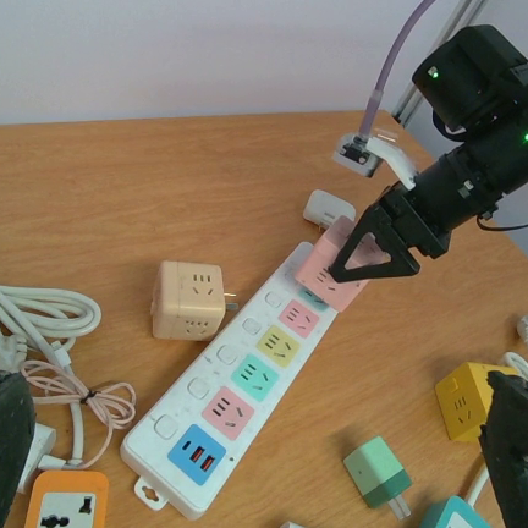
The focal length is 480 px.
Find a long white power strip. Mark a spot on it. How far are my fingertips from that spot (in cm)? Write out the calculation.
Where the fingertips would meet: pixel (254, 400), depth ≈ 9.5 cm
Long white power strip: pixel (186, 447), depth ≈ 35.9 cm
Ahead = object depth − fingertip depth = 35.9 − 9.5 = 26.4 cm
Right of the fingertips ≈ -5.0 cm
Down from the fingertips ≈ 13.0 cm
Total distance = √(ahead² + right² + down²) = √(26.4² + (-5.0)² + 13.0²) = 29.8 cm
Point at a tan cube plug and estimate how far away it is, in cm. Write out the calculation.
Location: (188, 298)
Opposite edges: (186, 338), (191, 263)
Size in the image = √((191 − 186)² + (338 − 263)²) = 75 px
Physical size ≈ 6.9 cm
Depth = focal length × physical size / size in the image = 480 × 6.9 / 75 = 44.2 cm
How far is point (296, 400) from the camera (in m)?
0.446
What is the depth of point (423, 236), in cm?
38.3
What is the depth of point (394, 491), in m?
0.376
